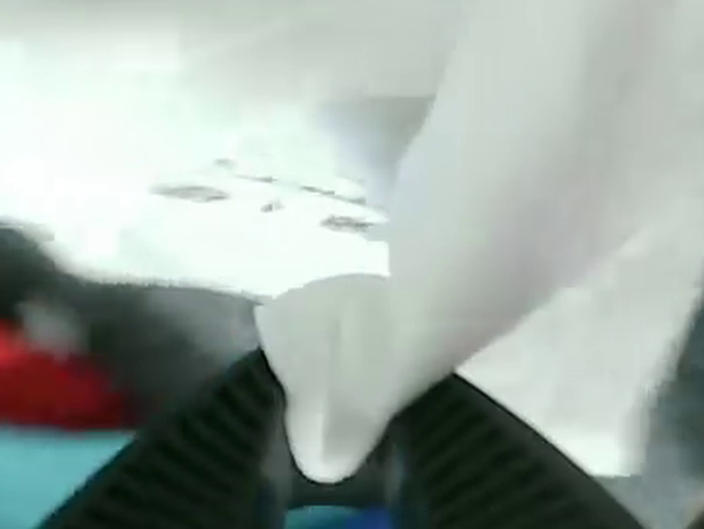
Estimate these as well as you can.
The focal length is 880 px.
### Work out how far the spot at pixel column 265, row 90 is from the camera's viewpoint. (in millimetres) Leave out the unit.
191

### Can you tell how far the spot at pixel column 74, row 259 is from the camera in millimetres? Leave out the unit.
210

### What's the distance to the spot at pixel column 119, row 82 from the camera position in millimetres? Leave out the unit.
192

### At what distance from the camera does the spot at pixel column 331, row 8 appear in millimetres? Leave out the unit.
183

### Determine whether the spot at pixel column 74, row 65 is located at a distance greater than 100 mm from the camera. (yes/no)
Yes

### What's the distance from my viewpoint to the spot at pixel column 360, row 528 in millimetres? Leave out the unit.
201

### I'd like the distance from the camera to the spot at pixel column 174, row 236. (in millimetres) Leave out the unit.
206

